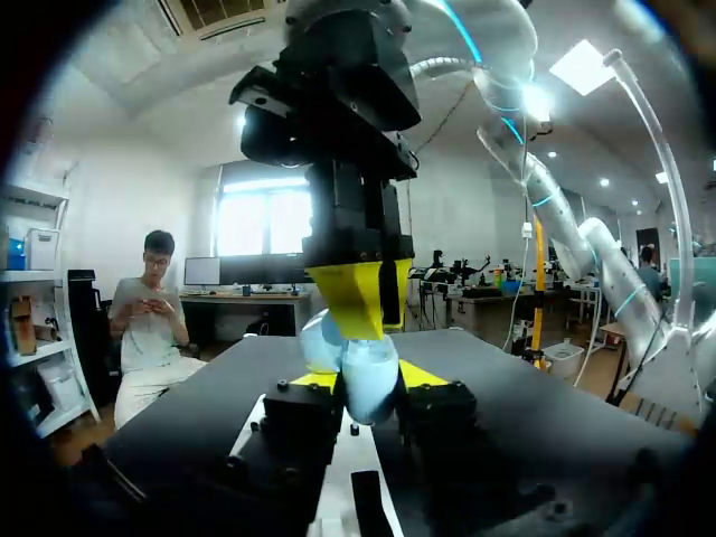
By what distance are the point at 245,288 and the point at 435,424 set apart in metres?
2.330

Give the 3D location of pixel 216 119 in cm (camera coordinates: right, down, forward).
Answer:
(-156.7, -159.4, 165.4)

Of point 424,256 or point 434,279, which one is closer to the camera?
point 434,279

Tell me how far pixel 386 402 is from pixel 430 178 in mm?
3070

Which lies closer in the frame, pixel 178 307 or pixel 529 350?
pixel 529 350

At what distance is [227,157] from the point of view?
2401 mm

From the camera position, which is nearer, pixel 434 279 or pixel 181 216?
pixel 434 279

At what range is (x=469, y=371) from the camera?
38.7cm

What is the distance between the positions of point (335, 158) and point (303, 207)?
2945mm

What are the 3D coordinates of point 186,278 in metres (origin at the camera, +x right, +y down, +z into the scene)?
(-2.198, 0.053, 2.221)

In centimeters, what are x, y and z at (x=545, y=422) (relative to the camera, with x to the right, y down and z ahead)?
(22.2, 18.7, 18.7)

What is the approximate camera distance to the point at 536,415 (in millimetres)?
207

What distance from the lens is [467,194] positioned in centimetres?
279.2

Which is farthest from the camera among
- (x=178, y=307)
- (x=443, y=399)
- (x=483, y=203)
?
(x=483, y=203)

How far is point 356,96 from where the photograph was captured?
0.254 ft

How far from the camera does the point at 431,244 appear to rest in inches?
109.25

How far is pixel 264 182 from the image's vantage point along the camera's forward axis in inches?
107.14

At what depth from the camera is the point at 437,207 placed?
9.116 feet

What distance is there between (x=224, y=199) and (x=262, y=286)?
1490mm

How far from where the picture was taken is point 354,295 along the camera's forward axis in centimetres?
9.0

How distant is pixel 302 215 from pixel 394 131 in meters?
2.903

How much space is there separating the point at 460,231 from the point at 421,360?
8.660 feet

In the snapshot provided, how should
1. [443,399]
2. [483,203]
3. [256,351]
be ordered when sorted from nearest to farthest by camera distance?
[443,399], [256,351], [483,203]
